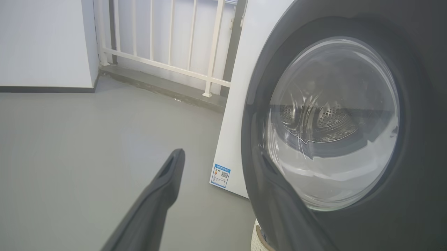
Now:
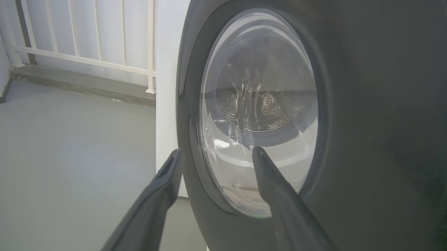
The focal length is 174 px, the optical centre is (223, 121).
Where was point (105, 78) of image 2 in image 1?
[170, 80]
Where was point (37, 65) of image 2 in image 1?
[117, 64]
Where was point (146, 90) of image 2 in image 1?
[203, 94]
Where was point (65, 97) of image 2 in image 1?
[138, 93]
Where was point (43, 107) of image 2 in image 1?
[121, 99]
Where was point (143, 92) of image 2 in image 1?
[200, 95]
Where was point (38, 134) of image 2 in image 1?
[118, 121]
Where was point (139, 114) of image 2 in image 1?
[195, 114]
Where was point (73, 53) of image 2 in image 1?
[148, 57]
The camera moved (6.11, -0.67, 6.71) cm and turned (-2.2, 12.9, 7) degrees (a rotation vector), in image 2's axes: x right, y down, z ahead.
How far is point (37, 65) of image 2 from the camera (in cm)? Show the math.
In image 1: (117, 64)
Lens distortion: too large to triangulate
Depth by eye ≈ 130.9 cm
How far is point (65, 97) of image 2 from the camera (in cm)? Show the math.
In image 1: (138, 93)
Lens distortion: too large to triangulate
Depth by eye ≈ 118.2 cm
